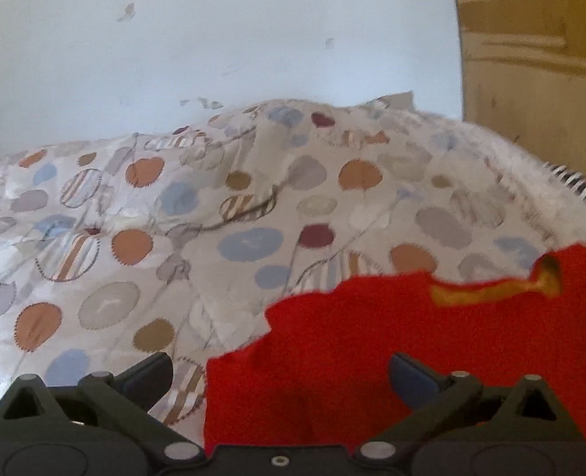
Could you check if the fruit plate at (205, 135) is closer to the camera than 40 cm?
I can't tell, because I don't see any fruit plate.

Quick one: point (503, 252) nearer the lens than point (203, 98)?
yes

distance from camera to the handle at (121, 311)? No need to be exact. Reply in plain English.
I don't see the handle anywhere in the frame.

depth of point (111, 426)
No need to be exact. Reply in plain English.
Somewhere near 6 cm.

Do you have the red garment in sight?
yes

